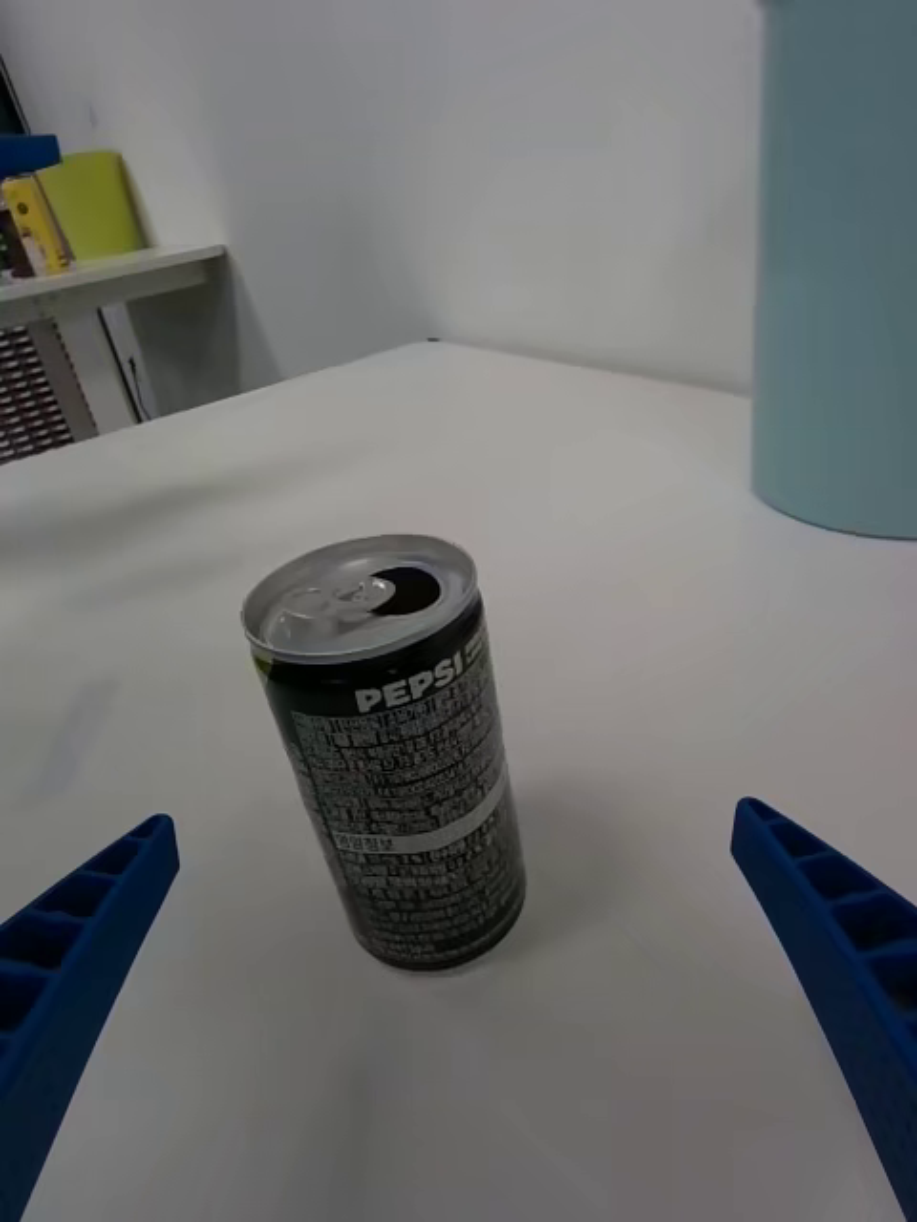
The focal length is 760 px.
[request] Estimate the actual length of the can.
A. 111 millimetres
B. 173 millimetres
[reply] A
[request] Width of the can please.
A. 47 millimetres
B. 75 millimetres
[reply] A
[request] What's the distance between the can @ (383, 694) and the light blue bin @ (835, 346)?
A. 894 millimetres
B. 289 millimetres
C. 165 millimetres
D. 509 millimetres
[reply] B
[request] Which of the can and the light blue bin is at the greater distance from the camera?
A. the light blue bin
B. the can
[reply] A
